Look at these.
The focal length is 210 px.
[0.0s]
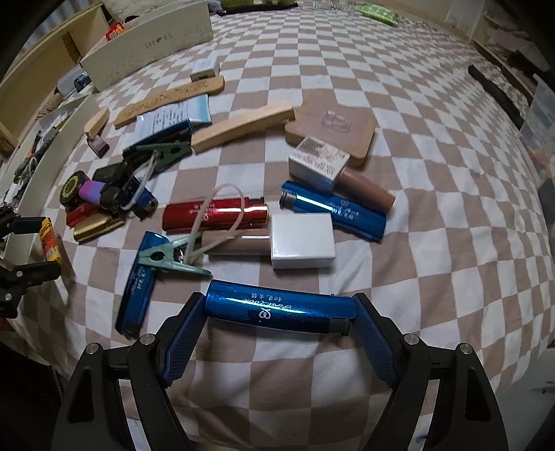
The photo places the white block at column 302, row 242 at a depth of thirteen centimetres.
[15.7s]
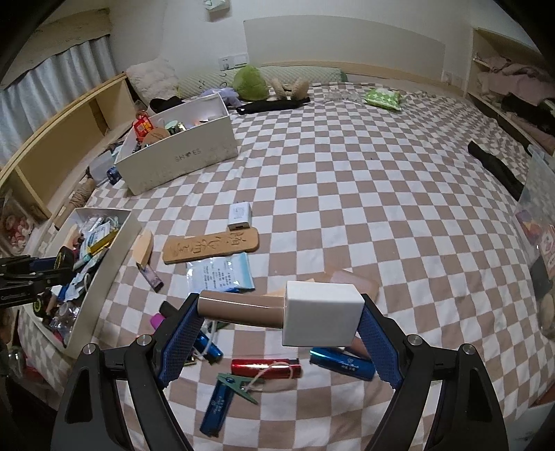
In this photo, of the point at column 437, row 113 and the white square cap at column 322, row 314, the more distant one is the point at column 437, row 113.
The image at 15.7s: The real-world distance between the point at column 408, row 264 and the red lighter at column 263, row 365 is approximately twenty-four centimetres.
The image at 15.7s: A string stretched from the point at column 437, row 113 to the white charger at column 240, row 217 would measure ninety-three centimetres.
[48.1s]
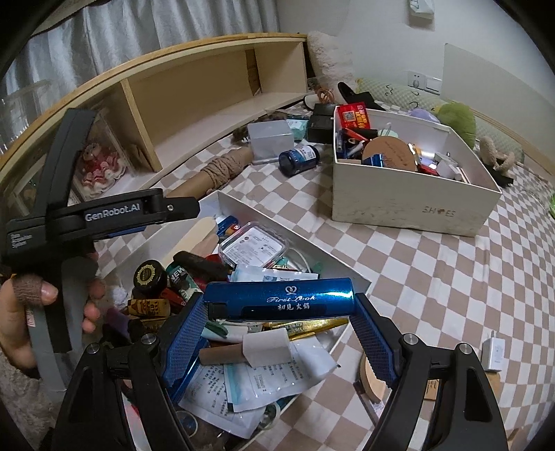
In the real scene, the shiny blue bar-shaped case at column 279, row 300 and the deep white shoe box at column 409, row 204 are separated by twenty-eight centimetres, point to point.
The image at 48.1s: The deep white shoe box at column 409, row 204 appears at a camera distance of twenty-eight centimetres.
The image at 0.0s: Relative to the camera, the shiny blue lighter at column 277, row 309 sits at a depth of ten centimetres.
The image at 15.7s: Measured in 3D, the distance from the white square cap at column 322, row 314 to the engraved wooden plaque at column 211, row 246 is twenty-seven centimetres.
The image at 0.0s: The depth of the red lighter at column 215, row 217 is fourteen centimetres.
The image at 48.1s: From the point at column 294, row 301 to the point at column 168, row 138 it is seventy-four centimetres.
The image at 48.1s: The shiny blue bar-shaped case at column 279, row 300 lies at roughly ten centimetres from the camera.
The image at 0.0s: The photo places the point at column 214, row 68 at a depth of twenty-one centimetres.
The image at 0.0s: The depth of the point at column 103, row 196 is fourteen centimetres.
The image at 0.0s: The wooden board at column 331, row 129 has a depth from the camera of sixteen centimetres.
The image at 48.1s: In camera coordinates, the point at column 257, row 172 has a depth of forty-three centimetres.
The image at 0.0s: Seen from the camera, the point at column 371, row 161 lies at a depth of seventeen centimetres.
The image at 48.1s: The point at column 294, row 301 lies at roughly ten centimetres from the camera.
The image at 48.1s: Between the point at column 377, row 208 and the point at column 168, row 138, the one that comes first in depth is the point at column 377, row 208.
